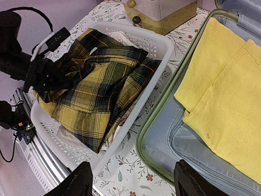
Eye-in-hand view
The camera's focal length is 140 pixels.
From the hand's current position, the folded yellow cloth located at (228,90) is to the right.
Along the gripper's pointing direction, the folded yellow cloth located at (228,90) lies ahead of the fingertips by 15 cm.
